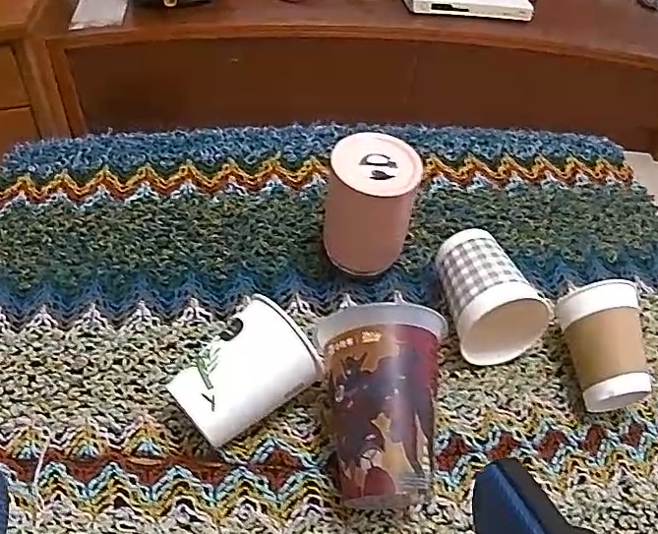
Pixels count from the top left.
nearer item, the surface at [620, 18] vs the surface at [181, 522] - The surface at [181, 522].
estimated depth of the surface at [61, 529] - 34.1 cm.
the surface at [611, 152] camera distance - 62.0 cm.
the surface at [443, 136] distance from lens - 60.2 cm.
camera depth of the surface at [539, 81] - 144.6 cm.
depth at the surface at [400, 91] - 143.9 cm.
